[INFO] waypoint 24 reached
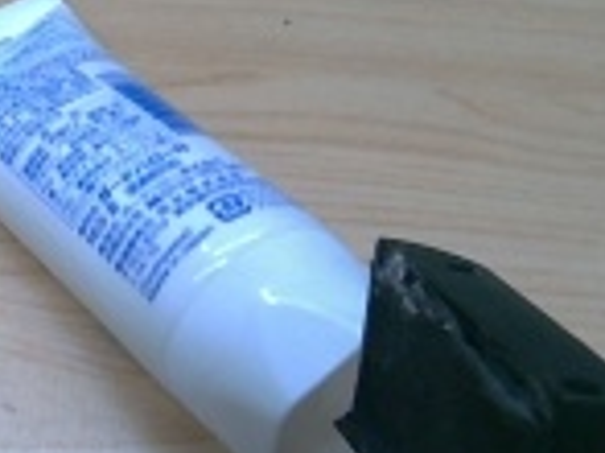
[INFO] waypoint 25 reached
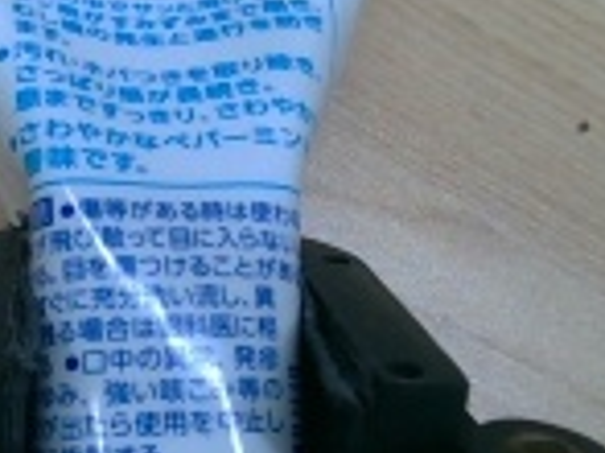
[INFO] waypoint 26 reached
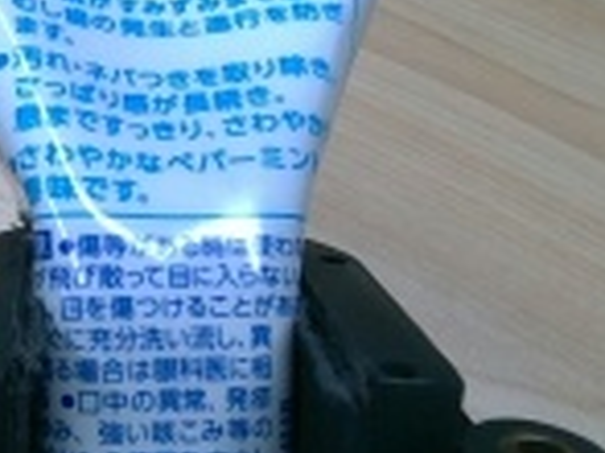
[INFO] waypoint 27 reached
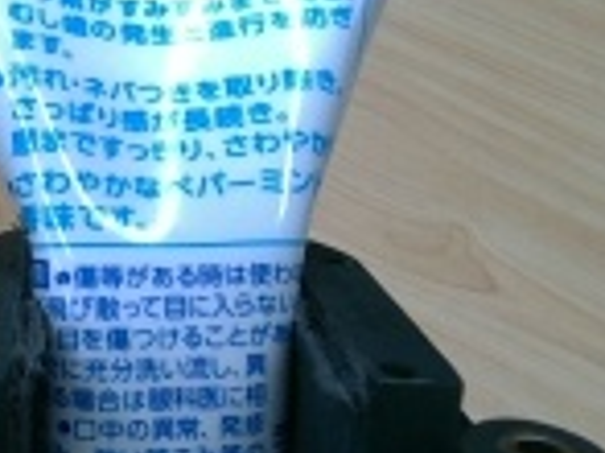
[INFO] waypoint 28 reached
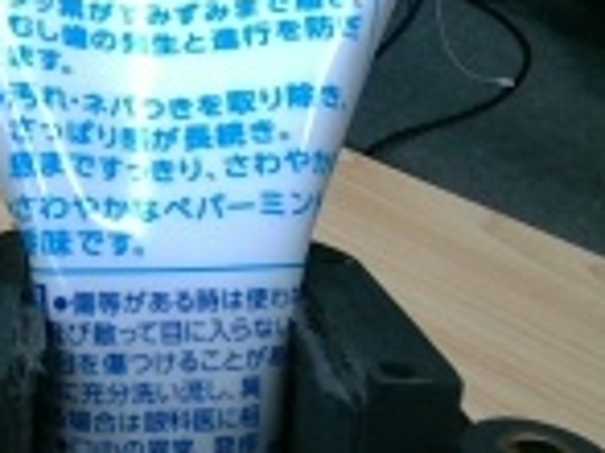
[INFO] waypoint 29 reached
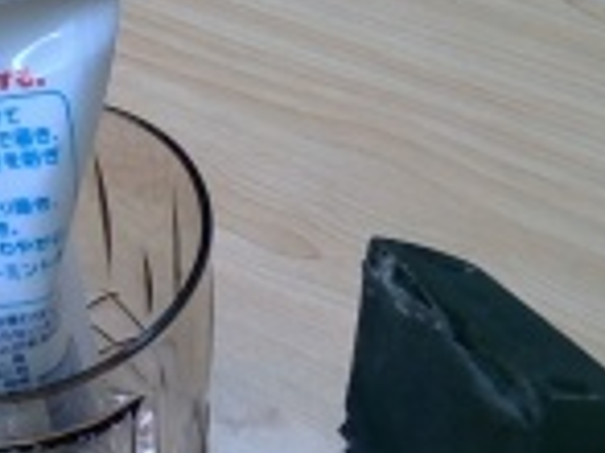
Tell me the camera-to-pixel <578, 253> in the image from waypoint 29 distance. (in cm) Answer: 29.8 centimetres
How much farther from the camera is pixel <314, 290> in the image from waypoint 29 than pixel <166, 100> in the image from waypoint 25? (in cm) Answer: 19.3 centimetres
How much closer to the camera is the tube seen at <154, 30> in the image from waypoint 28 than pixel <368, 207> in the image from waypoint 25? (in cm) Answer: 4.8 centimetres
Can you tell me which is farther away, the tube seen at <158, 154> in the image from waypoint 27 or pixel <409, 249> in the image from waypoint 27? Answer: pixel <409, 249> in the image from waypoint 27
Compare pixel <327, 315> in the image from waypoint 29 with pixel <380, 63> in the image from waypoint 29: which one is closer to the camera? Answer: pixel <327, 315> in the image from waypoint 29
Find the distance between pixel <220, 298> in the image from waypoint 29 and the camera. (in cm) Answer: 27.7 centimetres
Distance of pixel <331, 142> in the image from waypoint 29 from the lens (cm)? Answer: 32.8 centimetres
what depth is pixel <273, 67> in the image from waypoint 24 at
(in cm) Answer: 23.8 centimetres
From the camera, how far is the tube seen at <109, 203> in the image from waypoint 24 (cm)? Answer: 15.8 centimetres
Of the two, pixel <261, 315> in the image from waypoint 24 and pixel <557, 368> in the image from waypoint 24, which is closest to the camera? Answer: pixel <557, 368> in the image from waypoint 24
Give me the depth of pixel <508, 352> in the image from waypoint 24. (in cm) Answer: 8.4 centimetres
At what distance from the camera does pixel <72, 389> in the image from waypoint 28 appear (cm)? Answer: 8.6 centimetres
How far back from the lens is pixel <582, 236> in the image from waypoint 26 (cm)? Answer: 22.4 centimetres
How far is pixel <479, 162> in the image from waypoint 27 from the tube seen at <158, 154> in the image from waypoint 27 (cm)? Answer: 25.9 centimetres
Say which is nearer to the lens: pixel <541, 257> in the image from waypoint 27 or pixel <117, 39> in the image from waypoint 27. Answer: pixel <117, 39> in the image from waypoint 27
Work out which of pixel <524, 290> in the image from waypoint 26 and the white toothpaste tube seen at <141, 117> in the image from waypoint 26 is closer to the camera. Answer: the white toothpaste tube seen at <141, 117> in the image from waypoint 26
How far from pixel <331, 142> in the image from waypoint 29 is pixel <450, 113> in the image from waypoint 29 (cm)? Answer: 4.4 centimetres
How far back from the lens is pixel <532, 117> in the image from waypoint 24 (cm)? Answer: 23.0 centimetres
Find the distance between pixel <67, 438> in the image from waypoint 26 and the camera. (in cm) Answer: 8.5 centimetres
